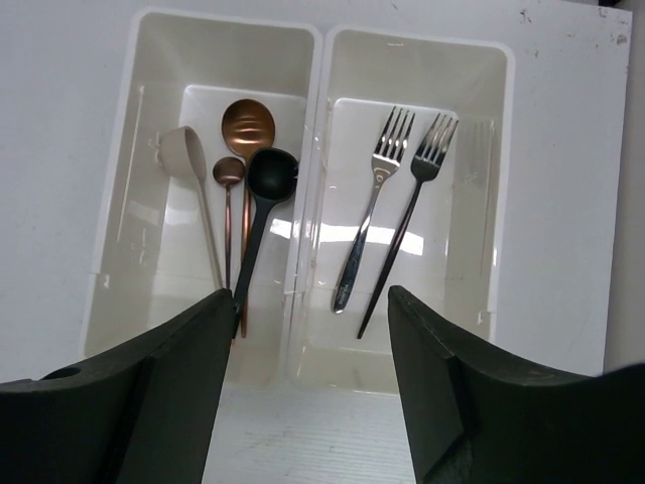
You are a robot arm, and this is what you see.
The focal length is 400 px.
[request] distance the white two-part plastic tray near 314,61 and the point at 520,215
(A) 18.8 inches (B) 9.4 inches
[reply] B
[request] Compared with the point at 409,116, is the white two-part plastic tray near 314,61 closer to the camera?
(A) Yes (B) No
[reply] A
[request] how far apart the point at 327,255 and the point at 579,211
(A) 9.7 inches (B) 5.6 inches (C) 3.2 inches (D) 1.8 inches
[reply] A
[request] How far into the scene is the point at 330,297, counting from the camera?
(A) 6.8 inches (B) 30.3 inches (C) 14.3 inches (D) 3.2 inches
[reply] C
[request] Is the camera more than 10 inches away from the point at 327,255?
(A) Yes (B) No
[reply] A
